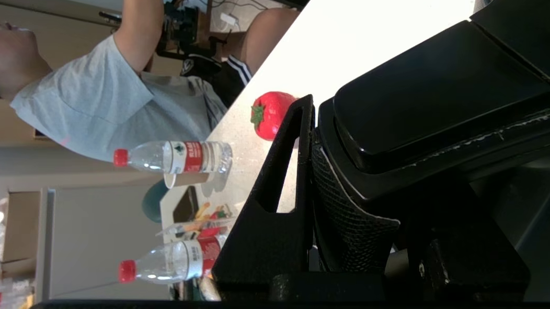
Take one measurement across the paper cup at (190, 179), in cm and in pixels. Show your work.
Real size ~ 8.6 cm
Edge pixels: (165, 181), (207, 179)
Size in the image = sqrt((207 - 165)**2 + (181 - 179)**2) = 42 px
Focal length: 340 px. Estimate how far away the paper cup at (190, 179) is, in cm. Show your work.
Distance from the camera = focal length * real size / size in the image = 340 * 8.6 / 42 = 69.6 cm
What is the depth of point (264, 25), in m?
1.072
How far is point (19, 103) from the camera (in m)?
0.815
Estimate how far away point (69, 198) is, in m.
1.826
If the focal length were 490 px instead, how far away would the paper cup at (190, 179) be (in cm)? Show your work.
Distance from the camera = focal length * real size / size in the image = 490 * 8.6 / 42 = 100.3 cm
